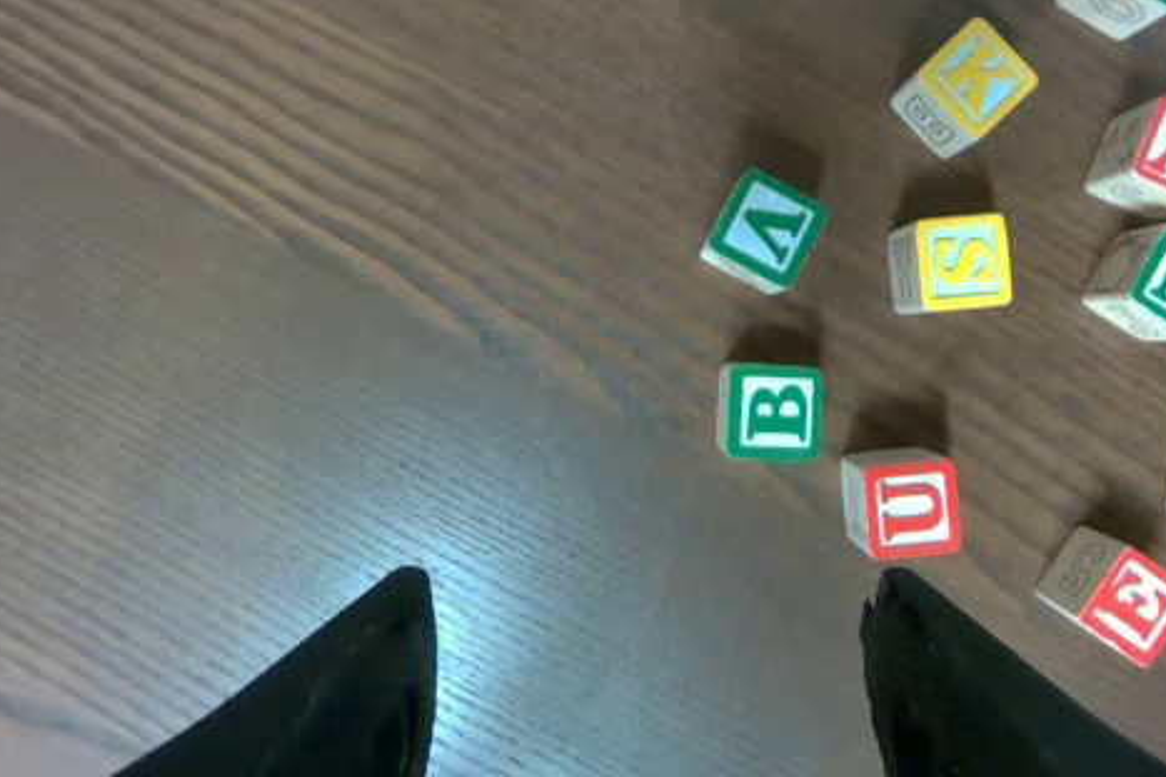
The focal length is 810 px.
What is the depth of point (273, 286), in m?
0.288
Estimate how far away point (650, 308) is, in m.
0.291
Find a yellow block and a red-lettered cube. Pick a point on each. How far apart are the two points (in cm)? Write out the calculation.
Yellow block: at (979, 78), depth ≈ 26.4 cm
Red-lettered cube: at (1157, 176), depth ≈ 26.5 cm
Offset in the image plane ≈ 6.7 cm
Depth offset = 26.5 − 26.4 = 0.1 cm
Straight-line distance = √(offset in the image plane² + depth offset²) = √(6.7² + 0.1²) = 6.7 cm
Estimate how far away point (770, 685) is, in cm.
28.9
